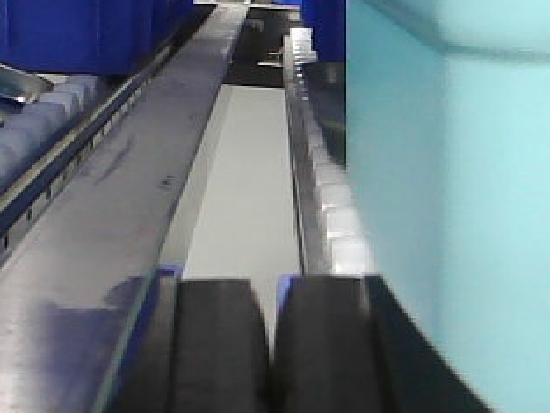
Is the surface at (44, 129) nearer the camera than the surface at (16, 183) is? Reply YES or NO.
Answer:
NO.
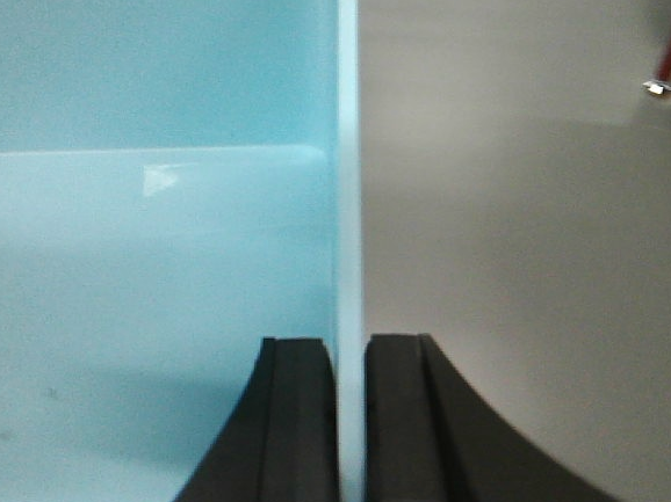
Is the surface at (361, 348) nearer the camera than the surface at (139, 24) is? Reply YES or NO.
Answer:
YES.
